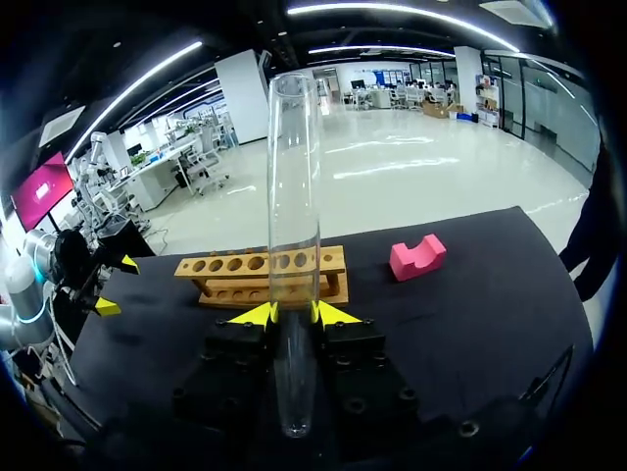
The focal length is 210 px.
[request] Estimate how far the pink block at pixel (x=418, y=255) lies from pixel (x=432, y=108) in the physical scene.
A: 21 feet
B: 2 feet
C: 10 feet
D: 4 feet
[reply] A
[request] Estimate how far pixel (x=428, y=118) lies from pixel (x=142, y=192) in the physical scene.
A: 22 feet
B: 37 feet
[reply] A
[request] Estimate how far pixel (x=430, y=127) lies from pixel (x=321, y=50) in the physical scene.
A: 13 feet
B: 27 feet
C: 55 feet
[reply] A
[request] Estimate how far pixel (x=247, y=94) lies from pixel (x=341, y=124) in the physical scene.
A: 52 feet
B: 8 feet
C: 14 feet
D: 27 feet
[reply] B
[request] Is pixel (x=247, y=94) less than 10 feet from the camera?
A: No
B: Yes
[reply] A
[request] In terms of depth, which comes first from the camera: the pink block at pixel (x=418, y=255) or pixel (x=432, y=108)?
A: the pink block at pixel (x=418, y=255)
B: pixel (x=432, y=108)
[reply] A
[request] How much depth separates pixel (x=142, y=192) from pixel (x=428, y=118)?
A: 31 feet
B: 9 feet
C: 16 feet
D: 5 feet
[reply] D
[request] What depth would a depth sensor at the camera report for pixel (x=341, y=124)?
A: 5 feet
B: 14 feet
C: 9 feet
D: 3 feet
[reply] B
